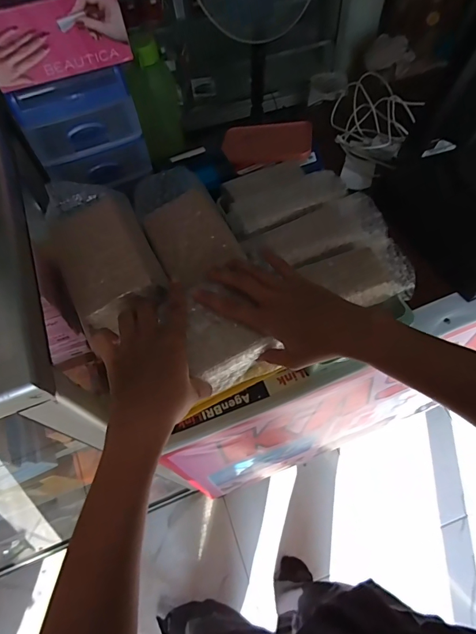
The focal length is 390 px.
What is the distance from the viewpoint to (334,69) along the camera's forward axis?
5.878 feet

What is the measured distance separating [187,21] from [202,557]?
6.221 feet

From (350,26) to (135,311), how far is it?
1.907 m

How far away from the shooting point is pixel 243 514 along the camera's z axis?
1.161 m

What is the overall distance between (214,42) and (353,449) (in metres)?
1.664

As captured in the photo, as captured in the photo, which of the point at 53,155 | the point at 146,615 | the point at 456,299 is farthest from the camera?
the point at 146,615

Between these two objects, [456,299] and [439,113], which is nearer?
[439,113]

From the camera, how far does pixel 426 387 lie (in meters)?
0.332

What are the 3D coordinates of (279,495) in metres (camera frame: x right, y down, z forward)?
(0.127, 0.550, 1.191)

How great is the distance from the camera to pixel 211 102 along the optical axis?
70.48 inches

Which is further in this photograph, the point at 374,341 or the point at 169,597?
the point at 169,597

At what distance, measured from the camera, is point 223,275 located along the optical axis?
0.392 meters

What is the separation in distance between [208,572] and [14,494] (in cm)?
64.7

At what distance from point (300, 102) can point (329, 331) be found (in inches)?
69.37

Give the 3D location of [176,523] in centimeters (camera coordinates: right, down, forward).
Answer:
(-18.2, 61.2, 114.5)

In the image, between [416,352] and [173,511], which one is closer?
[416,352]

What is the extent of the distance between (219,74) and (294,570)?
189.2 centimetres

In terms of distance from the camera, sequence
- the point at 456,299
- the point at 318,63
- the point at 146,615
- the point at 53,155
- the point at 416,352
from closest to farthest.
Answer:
the point at 416,352 → the point at 53,155 → the point at 456,299 → the point at 146,615 → the point at 318,63

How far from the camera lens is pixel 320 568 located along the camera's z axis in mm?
1088

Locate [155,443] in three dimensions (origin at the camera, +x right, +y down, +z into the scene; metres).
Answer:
(-0.060, 0.092, 0.282)

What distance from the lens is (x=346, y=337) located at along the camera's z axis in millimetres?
355

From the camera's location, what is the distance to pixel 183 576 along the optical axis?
1076 mm

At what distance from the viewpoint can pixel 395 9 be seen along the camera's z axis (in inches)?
74.76
